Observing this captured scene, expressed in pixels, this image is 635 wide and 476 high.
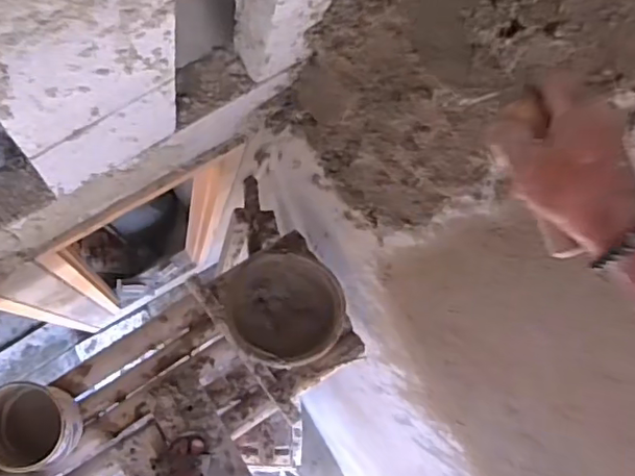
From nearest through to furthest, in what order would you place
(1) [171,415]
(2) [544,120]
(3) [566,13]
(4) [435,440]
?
(2) [544,120] < (3) [566,13] < (1) [171,415] < (4) [435,440]

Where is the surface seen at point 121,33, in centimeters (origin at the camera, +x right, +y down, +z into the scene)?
(-21.3, -21.4, 65.3)

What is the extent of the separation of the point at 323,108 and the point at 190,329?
608 mm

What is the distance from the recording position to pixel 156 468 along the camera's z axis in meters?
1.232

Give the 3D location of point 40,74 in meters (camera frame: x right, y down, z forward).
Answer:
(-0.292, -0.170, 0.617)

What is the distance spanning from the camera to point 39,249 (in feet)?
3.676

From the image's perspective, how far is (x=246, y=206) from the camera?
62.99 inches

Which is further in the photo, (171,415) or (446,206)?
(171,415)

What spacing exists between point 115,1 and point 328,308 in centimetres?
88.0

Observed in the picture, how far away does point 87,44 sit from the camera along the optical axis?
0.627m

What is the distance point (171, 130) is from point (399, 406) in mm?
1031

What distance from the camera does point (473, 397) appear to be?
3.931 ft

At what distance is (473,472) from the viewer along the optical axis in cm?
139.6

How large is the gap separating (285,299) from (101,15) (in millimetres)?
867

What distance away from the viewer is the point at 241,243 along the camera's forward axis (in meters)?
1.582

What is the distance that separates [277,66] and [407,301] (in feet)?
1.671

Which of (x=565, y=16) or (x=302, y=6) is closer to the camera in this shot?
(x=565, y=16)

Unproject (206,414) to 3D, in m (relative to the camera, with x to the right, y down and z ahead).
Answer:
(-0.254, 0.403, 1.301)

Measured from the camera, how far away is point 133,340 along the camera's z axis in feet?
4.555

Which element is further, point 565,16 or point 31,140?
point 31,140

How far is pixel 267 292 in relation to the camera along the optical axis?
1.358 m

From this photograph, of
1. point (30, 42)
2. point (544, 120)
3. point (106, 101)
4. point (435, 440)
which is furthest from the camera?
point (435, 440)

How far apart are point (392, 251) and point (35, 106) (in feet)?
2.331
